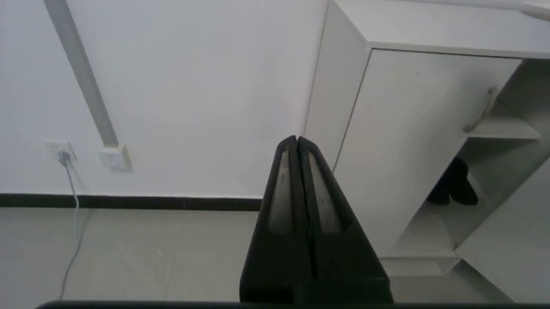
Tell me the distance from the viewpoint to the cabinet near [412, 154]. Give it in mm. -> 486 mm
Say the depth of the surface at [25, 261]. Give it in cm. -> 79.3 cm
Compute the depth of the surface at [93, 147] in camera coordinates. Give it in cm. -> 75.6 cm
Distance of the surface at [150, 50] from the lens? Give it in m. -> 0.596 m
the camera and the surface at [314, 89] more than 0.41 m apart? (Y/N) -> Y
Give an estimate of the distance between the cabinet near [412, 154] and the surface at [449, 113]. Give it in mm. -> 89 mm
